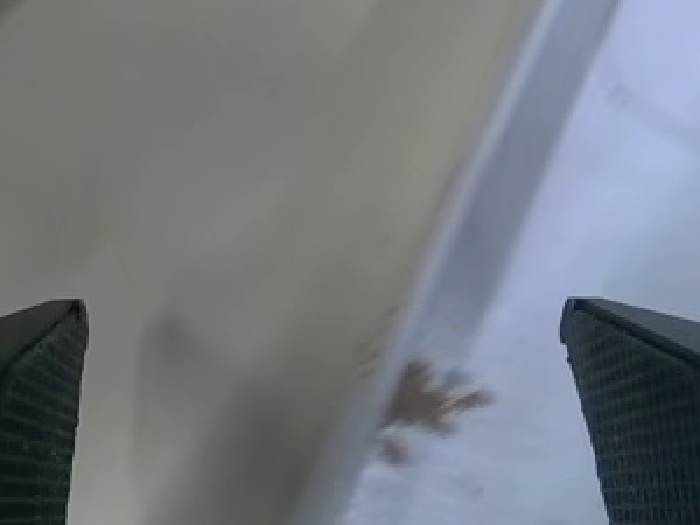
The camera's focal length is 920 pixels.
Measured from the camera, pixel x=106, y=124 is 12.8 centimeters away.
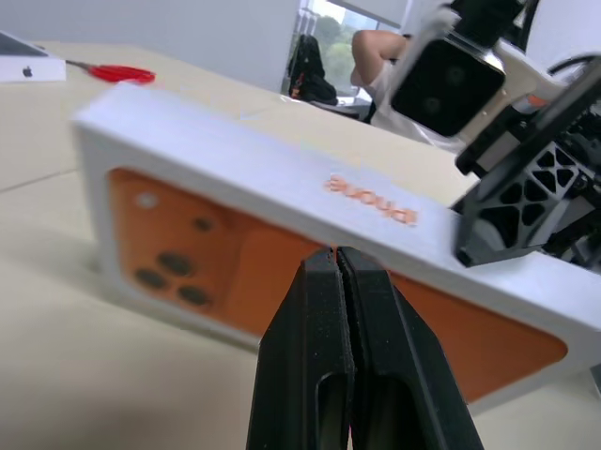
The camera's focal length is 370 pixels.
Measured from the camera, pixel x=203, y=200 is 11.9 centimeters away.
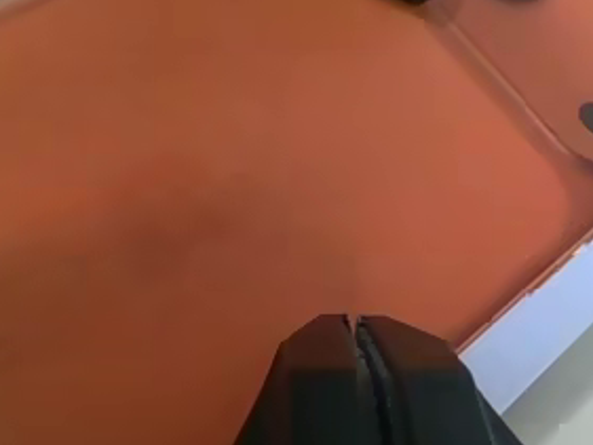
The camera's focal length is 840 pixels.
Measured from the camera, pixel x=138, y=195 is 11.0 centimeters away.
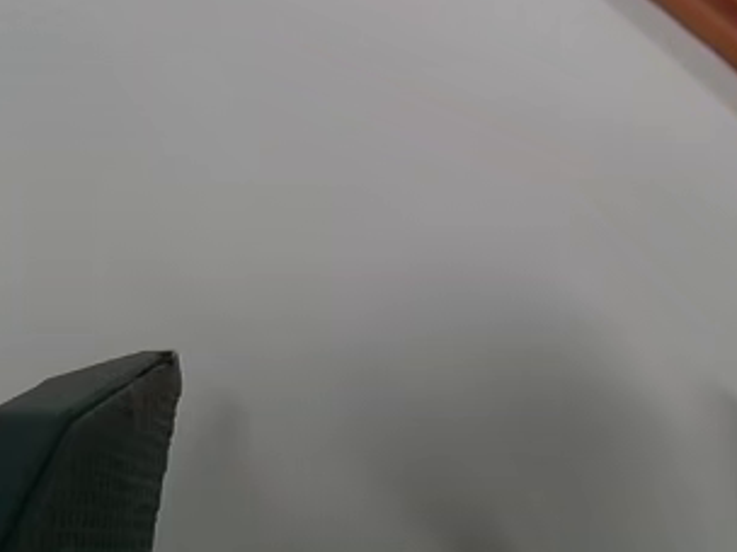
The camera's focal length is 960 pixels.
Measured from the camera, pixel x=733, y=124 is 17.1 centimeters away.
